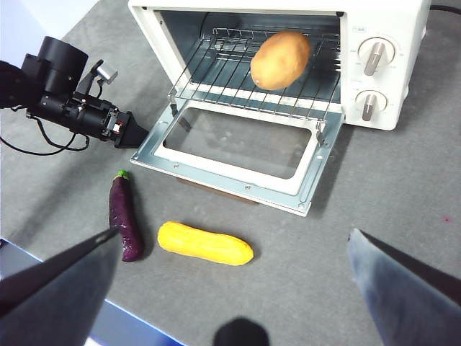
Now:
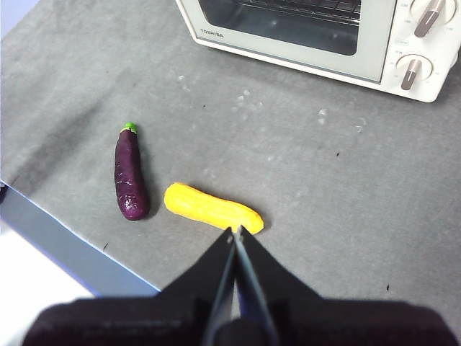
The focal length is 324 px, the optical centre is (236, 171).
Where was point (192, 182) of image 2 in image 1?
[183, 220]
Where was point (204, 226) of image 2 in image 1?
[197, 261]
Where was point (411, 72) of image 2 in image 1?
[368, 105]
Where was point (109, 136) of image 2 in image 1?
[102, 185]
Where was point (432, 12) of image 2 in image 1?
[375, 55]
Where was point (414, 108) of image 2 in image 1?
[379, 136]
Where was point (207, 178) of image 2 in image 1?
[198, 215]
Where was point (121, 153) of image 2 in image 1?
[115, 199]
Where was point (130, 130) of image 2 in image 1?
[123, 176]
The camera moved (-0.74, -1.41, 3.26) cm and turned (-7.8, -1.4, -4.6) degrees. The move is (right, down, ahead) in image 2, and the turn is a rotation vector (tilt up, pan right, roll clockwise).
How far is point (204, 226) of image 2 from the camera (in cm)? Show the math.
Match in image 1: (197, 261)
Lens distortion: small
With the camera's turn undone = (197, 261) rotated by (7.8, 1.4, 4.6) degrees = (201, 212)
Shift in y = 212 - 226 = -14 px
Pixels from centre = 212 - 171 = 41 px
Depth = (focal length × move down - pixels from centre × move ahead) / shift = (324 × (-1.41) - 41 × 3.26) / (-14) = (-456.84 - 133.66) / (-14) = -590.5 / (-14) = 42.2 cm
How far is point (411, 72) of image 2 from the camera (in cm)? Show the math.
Match in image 1: (368, 105)
Lens distortion: small
With the camera's turn undone = (368, 105) rotated by (7.8, 1.4, 4.6) degrees = (389, 68)
Shift in x = 389 - 411 = -22 px
Pixels from centre = 389 - 236 = 153 px
Depth = (focal length × move right - pixels from centre × move ahead) / shift = (324 × (-0.74) - 153 × 3.26) / (-22) = (-239.76 - 498.78) / (-22) = -738.54 / (-22) = 33.6 cm
